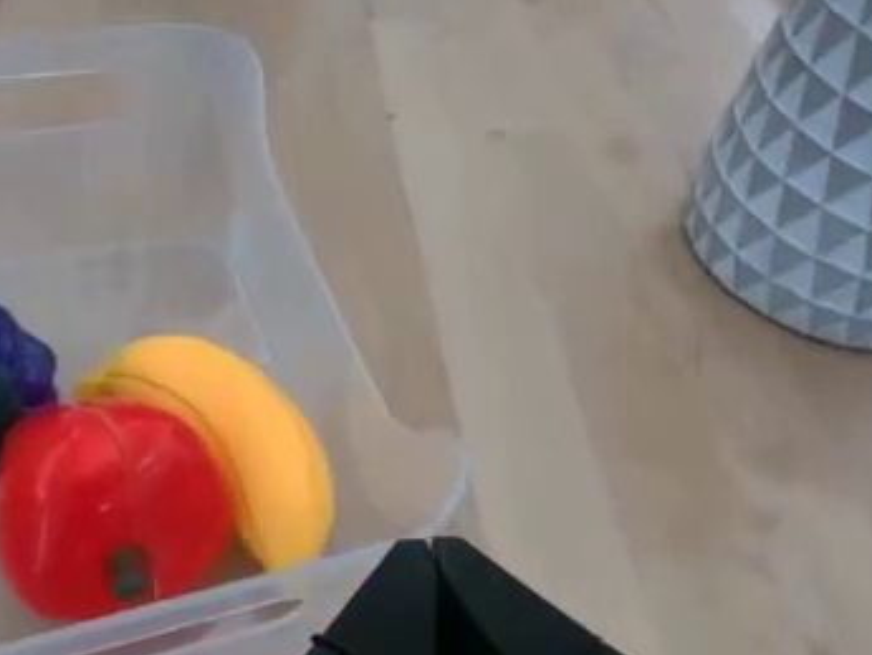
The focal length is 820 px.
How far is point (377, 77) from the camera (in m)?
0.405
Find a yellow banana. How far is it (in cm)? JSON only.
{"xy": [251, 428], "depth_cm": 22.3}
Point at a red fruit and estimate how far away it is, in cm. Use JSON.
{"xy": [104, 507], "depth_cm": 19.0}
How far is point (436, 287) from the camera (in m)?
0.322
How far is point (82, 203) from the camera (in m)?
0.324
